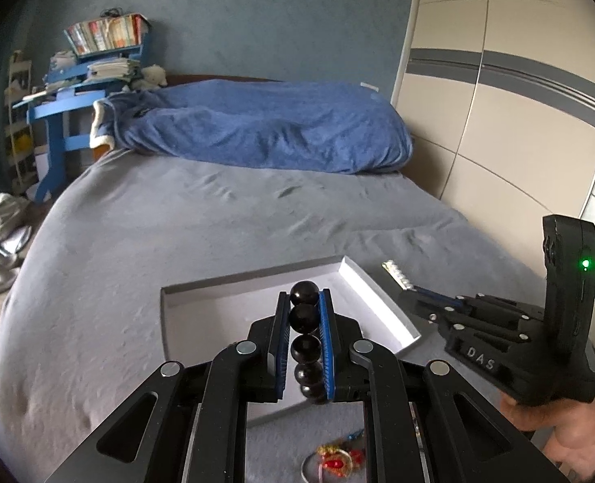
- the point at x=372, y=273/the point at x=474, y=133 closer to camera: the point at x=372, y=273
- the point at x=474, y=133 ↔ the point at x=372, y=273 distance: 1.36 metres
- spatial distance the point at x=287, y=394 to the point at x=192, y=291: 0.18 metres
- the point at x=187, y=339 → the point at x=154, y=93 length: 1.22 metres
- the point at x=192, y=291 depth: 0.31 metres
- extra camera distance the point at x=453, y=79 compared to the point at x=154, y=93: 0.26 metres
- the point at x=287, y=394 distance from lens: 0.24 metres
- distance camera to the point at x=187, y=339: 0.27 metres
